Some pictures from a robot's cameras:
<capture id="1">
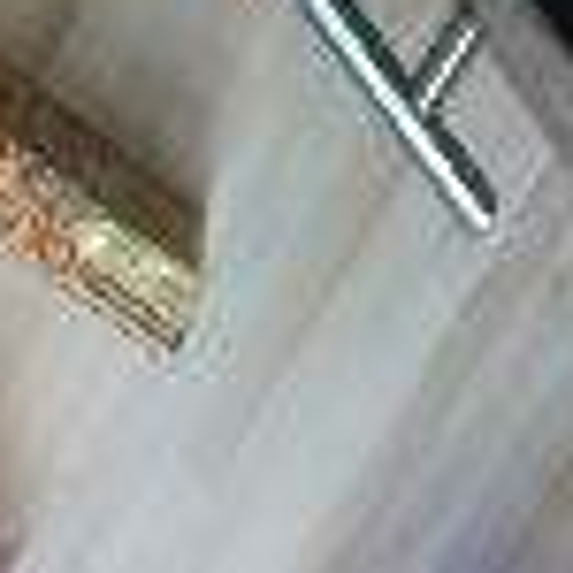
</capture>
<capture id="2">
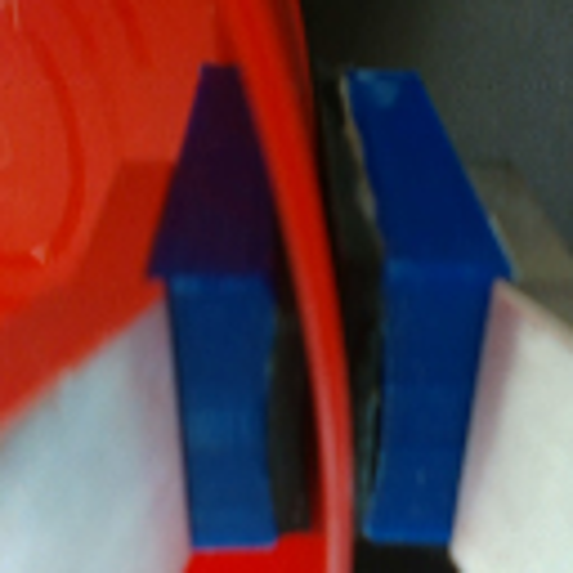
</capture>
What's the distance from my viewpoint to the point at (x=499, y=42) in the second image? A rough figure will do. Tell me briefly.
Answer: About 25 cm.
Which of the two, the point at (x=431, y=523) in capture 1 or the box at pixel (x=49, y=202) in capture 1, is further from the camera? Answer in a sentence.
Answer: I think the point at (x=431, y=523) in capture 1.
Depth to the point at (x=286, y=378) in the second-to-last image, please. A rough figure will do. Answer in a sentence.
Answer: It's roughly 61 cm from the lens.
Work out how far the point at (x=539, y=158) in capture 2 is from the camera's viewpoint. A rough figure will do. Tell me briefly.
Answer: Looks like 26 cm.
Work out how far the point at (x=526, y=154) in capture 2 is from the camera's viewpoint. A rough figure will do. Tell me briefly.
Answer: Approximately 26 cm.
